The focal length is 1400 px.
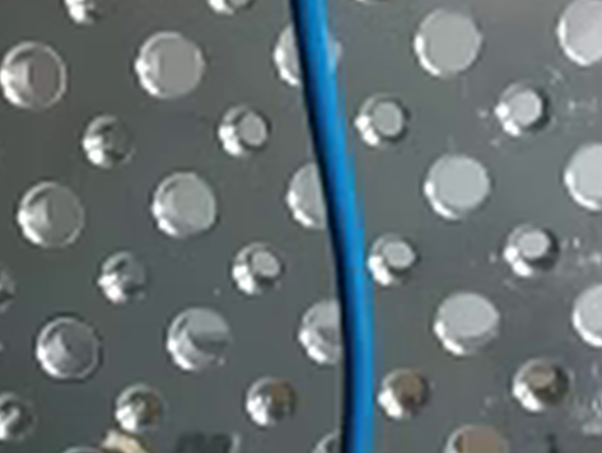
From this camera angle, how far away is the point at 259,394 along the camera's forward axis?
0.690ft

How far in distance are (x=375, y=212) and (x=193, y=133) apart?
1.13 inches

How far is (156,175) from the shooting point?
0.207 meters

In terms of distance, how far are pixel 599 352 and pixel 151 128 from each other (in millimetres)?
73

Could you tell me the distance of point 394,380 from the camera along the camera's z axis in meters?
0.208

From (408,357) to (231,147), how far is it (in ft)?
0.132

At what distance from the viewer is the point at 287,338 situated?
0.208m

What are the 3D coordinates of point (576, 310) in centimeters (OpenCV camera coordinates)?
(4.0, 1.2, 20.3)

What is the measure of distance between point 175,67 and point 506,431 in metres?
0.072

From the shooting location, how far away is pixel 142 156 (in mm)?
207

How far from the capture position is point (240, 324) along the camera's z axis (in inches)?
8.20

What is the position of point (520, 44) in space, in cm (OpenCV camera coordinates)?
(3.1, -2.5, 19.9)

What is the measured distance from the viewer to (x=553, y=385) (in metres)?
0.206

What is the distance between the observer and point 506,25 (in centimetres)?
19.9
